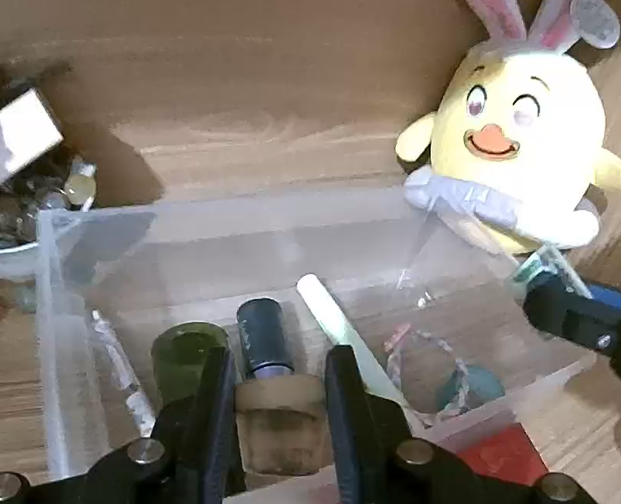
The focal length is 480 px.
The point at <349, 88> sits 15.3 inches from the camera.
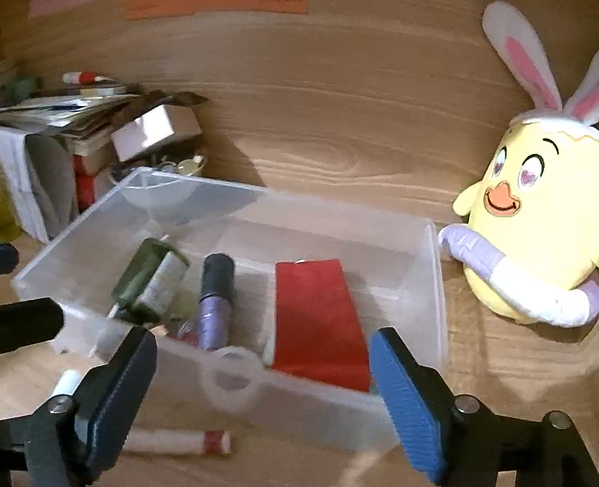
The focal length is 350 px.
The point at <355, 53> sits 11.9 inches from the camera.
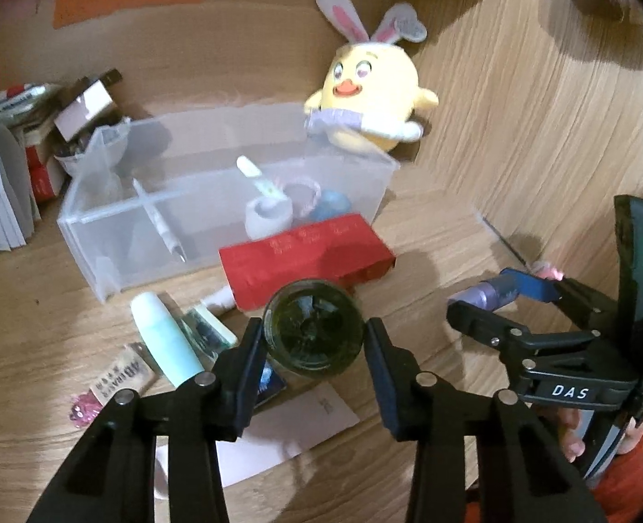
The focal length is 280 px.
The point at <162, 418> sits 2.5 inches from the camera.
